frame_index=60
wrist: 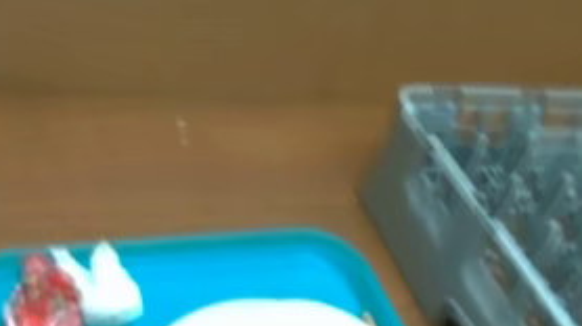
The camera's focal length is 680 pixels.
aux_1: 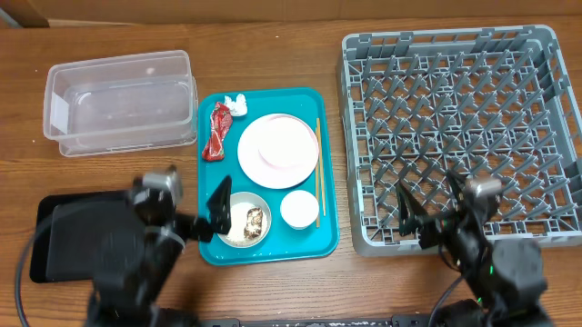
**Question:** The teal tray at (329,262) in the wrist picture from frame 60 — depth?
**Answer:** 538mm.

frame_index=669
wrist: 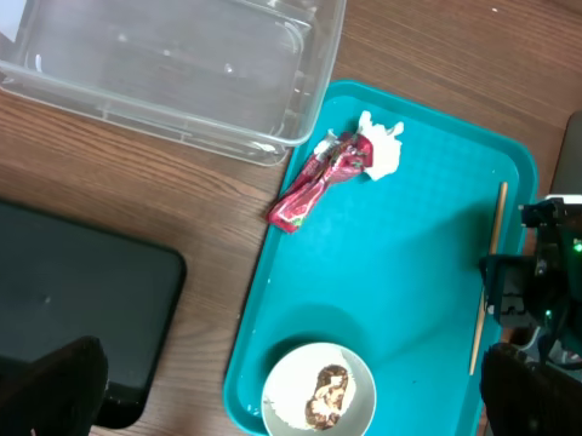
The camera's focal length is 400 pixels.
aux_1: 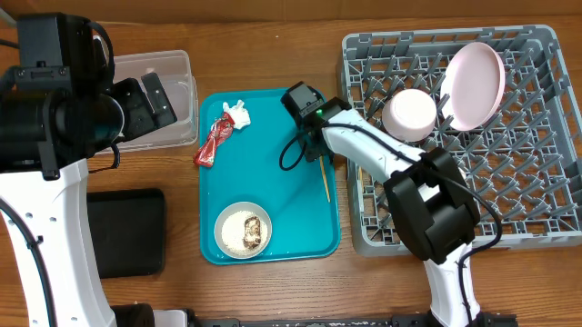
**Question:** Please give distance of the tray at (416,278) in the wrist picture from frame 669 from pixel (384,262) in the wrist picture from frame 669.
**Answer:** 45mm.

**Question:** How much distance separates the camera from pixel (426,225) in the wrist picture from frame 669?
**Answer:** 477mm.

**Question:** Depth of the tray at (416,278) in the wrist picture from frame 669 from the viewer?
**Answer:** 473mm.

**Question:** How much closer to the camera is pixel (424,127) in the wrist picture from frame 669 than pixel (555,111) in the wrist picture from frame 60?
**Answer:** 195mm.

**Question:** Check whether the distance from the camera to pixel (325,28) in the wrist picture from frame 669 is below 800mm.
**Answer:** Yes.

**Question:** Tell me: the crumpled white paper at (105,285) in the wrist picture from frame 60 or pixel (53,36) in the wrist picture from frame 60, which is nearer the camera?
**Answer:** The crumpled white paper at (105,285) in the wrist picture from frame 60.

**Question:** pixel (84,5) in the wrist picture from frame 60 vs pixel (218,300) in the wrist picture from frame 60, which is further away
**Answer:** Pixel (84,5) in the wrist picture from frame 60.

